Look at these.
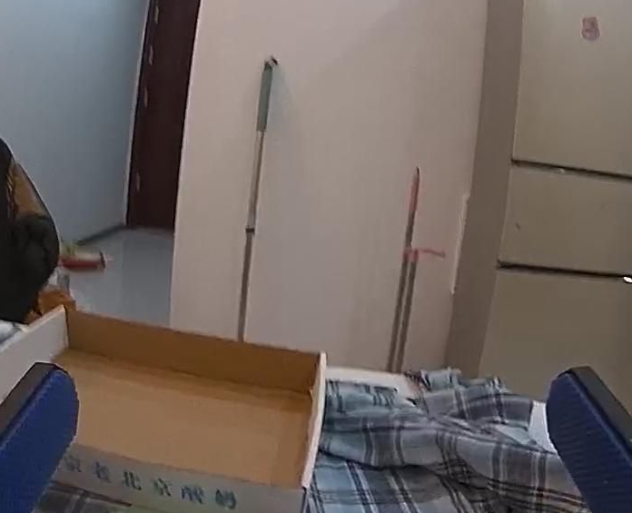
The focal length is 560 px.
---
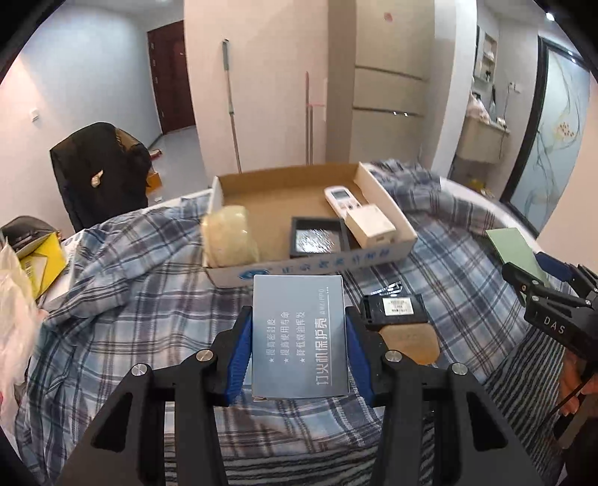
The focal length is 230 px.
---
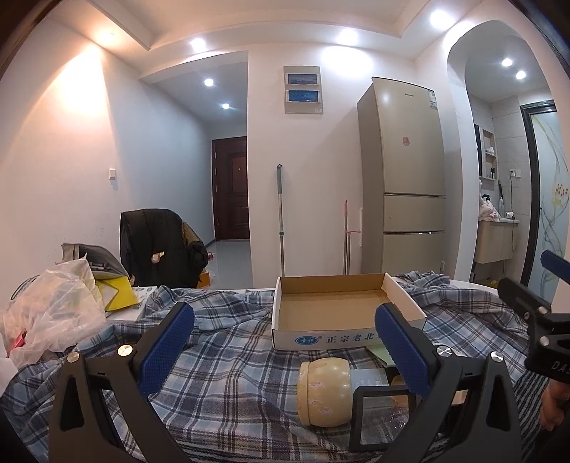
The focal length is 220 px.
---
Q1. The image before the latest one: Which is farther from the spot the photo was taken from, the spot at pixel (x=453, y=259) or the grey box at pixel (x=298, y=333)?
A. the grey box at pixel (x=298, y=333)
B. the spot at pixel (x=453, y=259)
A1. B

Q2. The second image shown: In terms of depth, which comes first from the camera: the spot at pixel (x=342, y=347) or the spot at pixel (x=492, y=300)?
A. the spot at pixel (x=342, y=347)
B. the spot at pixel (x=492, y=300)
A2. A

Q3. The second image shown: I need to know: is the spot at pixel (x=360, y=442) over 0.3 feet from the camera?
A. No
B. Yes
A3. B

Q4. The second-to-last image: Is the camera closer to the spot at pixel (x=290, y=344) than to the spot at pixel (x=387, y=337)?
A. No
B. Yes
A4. B

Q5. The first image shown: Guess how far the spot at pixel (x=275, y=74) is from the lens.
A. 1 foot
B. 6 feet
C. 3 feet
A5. B

